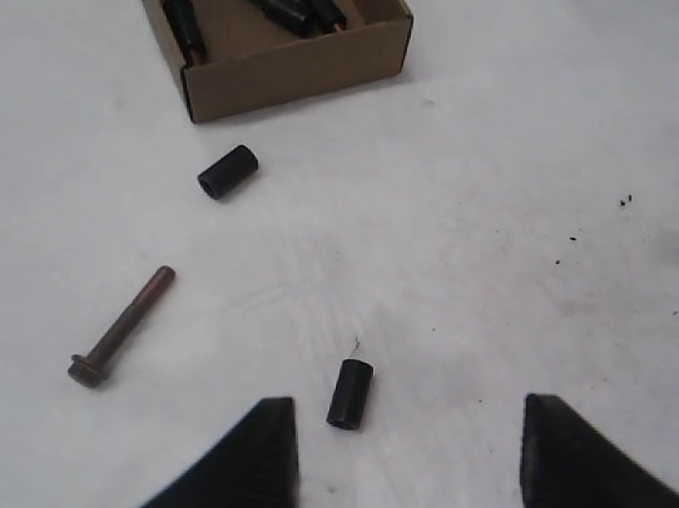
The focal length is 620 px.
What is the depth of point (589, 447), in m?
0.09
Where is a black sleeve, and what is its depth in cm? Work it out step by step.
Location: (351, 393)
Opposite edges: (342, 428), (359, 360)
Span in the image = √((359 - 342)² + (428 - 360)²) = 70 px
Real span ≈ 3.6 cm
Depth = focal length · real span / span in the image = 620 · 3.6 / 70 = 31.9 cm
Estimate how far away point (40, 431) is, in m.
0.30
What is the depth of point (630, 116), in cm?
45.8
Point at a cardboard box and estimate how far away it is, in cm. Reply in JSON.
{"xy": [295, 61], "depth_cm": 38.0}
